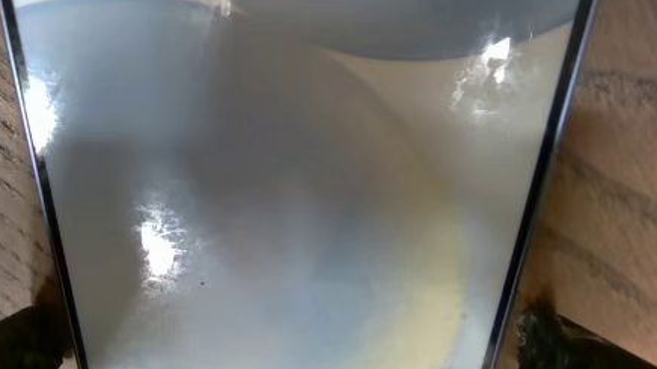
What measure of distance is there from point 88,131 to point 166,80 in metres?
0.015

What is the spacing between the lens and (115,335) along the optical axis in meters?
0.086

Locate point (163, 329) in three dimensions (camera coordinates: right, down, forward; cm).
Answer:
(-2.9, 2.5, 8.6)

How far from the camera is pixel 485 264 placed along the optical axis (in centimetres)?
8.2

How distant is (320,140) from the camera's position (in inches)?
2.76

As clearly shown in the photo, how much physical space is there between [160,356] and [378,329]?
0.131 ft

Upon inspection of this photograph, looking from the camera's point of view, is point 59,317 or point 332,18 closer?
point 332,18

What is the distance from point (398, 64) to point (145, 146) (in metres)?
0.038

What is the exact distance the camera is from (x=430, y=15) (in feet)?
0.206

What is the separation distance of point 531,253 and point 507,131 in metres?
0.029

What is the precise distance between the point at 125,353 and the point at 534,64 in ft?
0.272

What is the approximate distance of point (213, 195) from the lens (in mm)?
74

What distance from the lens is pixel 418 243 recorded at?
0.079 metres

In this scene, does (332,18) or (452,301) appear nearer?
(332,18)

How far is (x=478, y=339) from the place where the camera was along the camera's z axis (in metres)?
0.089

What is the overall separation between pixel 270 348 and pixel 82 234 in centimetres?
3.8

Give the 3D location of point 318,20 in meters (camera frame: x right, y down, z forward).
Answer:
(-0.001, -0.021, 0.062)

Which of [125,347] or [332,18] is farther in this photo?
[125,347]

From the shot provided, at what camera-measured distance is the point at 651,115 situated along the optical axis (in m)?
0.079

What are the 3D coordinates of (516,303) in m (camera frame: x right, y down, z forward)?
(0.035, 0.022, 0.095)

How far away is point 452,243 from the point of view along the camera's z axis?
0.262 feet
